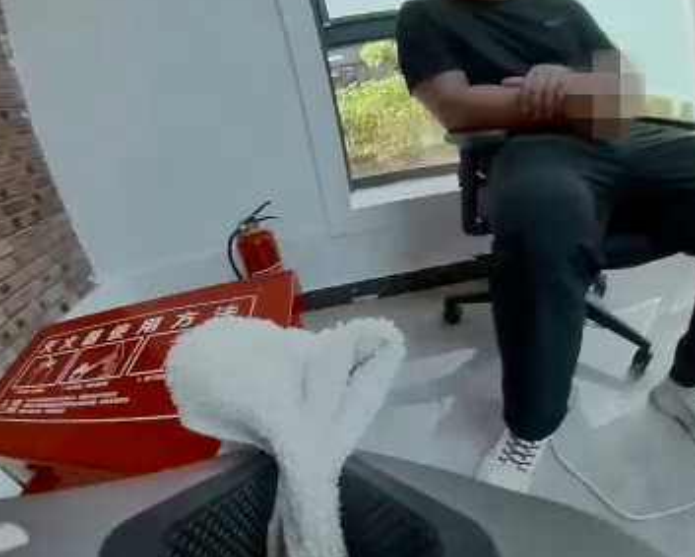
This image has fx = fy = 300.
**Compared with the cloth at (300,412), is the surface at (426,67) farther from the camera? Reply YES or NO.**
YES

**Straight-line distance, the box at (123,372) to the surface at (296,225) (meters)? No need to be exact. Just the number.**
0.93

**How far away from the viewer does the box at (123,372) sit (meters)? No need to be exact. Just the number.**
0.19

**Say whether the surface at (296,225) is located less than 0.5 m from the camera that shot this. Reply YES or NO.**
NO

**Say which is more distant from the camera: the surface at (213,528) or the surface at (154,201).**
surface at (154,201)

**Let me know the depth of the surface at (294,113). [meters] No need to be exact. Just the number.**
0.91

